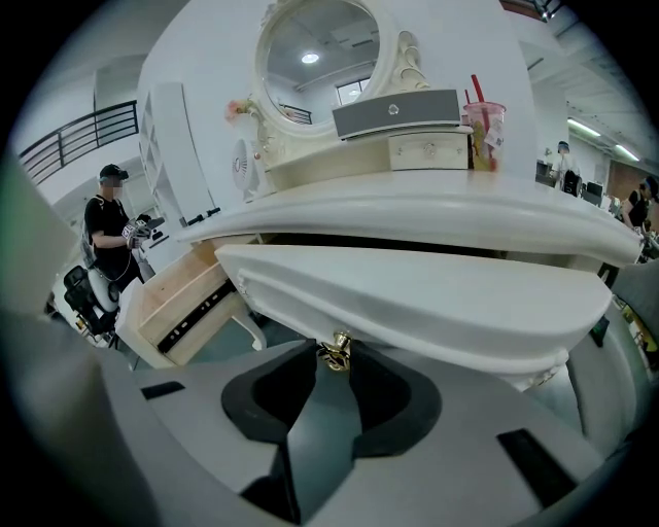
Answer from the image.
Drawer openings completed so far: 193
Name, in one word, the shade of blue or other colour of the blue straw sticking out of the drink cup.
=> Red
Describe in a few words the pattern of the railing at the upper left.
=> Horizontal black bars
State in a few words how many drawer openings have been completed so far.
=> 193 drawer openings
Please determine whether the point at (352, 331) is closer to the camera than the point at (464, 214). (yes/no)
=> No.
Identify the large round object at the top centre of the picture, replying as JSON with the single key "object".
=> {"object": "mirror"}
What's the depth of the small gold knob @ (334, 354) in this frame? No need to be exact.
=> 11 centimeters.
